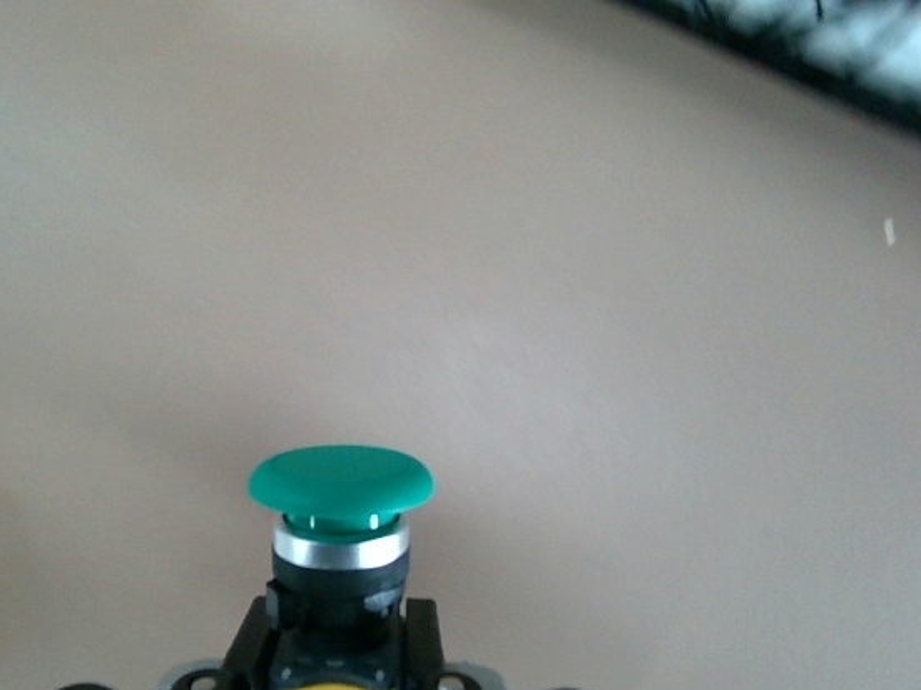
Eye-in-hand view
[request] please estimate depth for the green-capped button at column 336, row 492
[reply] About 133 millimeters
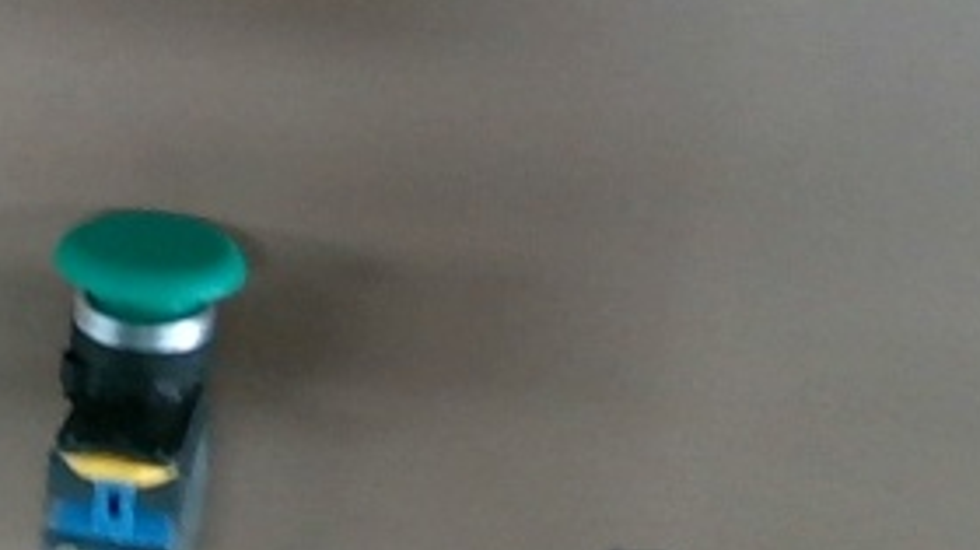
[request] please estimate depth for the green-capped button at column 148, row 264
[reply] About 266 millimeters
